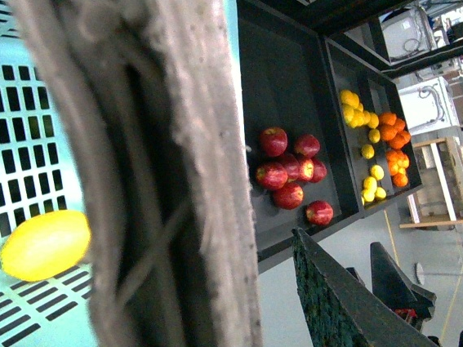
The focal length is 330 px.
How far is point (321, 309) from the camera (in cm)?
7.9
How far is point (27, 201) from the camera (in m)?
0.304
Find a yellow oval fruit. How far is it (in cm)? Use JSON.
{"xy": [46, 243], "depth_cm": 28.8}
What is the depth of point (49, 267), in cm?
29.1
